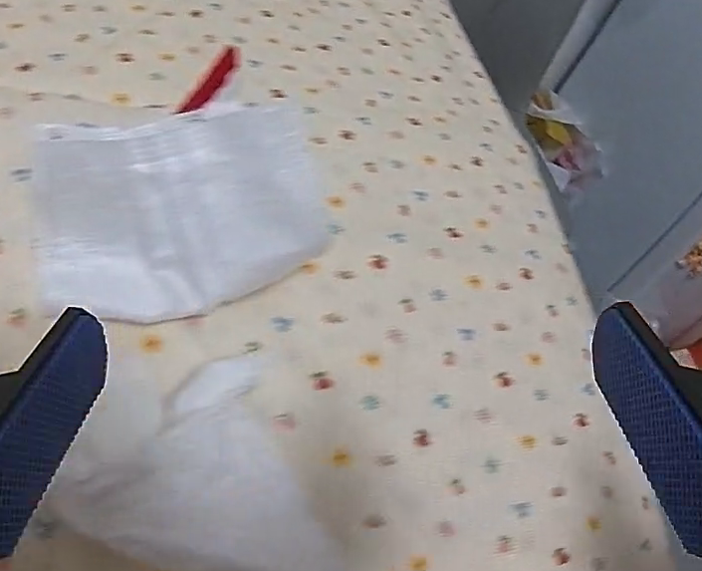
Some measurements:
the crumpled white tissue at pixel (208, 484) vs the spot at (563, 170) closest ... the crumpled white tissue at pixel (208, 484)
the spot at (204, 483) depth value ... 19.6 cm
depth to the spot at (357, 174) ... 32.0 cm
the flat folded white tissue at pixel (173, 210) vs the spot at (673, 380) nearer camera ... the spot at (673, 380)
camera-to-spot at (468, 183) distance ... 35.8 cm
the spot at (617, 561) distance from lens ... 23.9 cm
